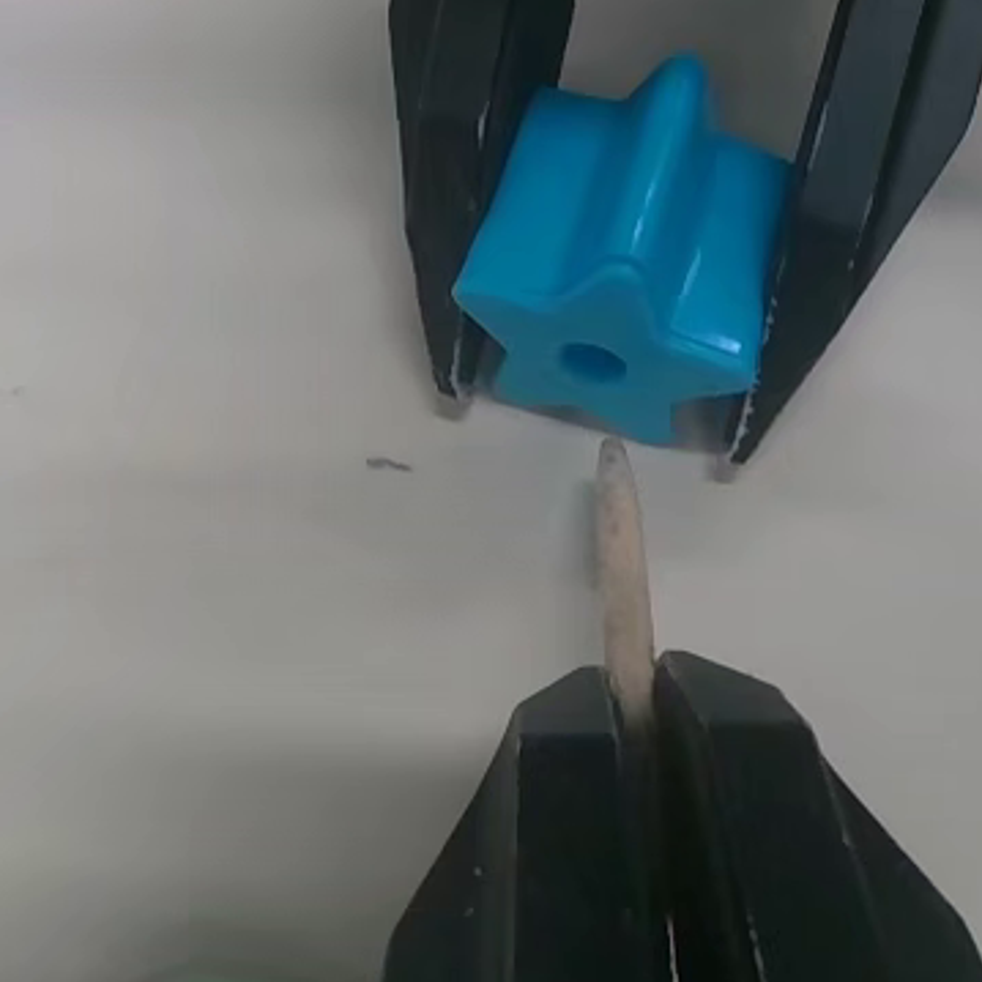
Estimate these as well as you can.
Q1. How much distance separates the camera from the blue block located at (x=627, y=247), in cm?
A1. 10.4 cm

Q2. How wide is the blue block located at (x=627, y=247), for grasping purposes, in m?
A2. 0.030 m

